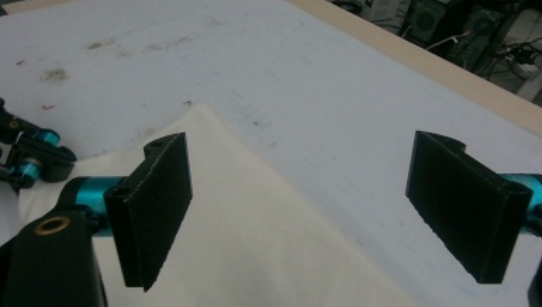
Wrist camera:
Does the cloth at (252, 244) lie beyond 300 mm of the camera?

no

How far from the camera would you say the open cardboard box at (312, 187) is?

not found

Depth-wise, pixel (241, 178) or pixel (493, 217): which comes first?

pixel (493, 217)

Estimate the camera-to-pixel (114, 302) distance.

roughly 187 mm

